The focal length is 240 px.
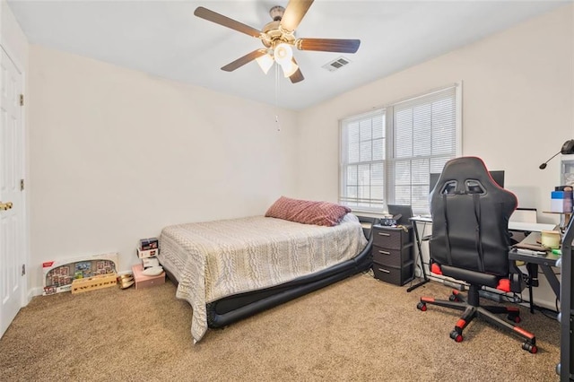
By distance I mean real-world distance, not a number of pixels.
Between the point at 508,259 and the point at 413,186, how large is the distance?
1.65m

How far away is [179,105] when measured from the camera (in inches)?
129

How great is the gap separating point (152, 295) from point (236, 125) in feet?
8.50

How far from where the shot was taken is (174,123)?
3.25 meters

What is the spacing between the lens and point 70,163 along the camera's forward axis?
103 inches

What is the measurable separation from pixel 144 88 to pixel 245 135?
4.87 ft

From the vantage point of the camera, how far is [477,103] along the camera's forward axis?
2.45 meters

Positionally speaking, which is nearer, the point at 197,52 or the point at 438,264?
the point at 438,264

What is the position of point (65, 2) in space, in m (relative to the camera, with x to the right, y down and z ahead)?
(-1.75, -1.49, 1.90)

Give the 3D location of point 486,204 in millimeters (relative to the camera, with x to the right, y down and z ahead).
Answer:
(1329, 87, 1603)

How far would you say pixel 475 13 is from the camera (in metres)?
2.04

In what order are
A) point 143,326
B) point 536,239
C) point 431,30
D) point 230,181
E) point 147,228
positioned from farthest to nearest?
point 230,181 > point 147,228 > point 431,30 > point 143,326 > point 536,239

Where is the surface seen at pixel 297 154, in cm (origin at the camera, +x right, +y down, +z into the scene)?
(20, -70, 464)

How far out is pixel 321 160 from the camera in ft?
13.8

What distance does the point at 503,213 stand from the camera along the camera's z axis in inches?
61.5

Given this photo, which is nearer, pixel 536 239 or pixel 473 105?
pixel 536 239

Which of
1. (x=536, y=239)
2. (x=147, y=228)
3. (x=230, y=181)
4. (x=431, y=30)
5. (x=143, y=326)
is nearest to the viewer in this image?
(x=536, y=239)

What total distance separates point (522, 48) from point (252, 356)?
3.38 meters

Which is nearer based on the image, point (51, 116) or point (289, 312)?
point (289, 312)

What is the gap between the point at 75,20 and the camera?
2092 mm

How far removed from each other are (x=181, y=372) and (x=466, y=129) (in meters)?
3.24

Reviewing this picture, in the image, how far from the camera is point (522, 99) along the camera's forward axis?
219 cm

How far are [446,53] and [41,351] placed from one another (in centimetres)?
438
